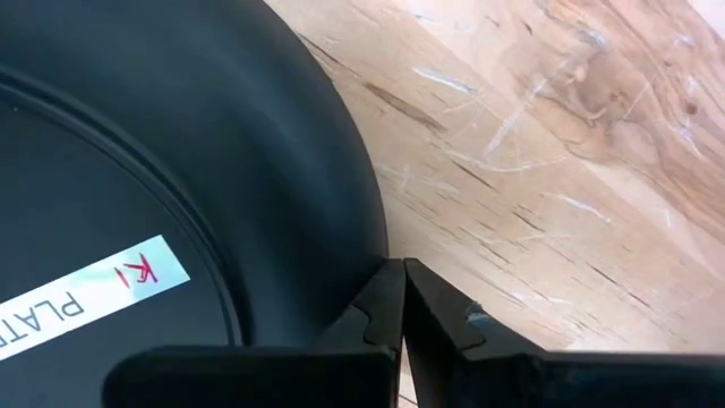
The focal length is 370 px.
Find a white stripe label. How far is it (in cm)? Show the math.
Position in the image: (139, 272)
Edge pixels: (74, 272), (95, 320)
Size in the image = √((95 − 74)² + (320 − 272)²) = 52 px
Actual size ≈ 1.6 cm
Depth = focal length × actual size / size in the image = 370 × 1.6 / 52 = 11.4 cm
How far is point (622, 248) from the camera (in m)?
0.114
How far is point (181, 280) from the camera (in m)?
0.107
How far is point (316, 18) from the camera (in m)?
0.094
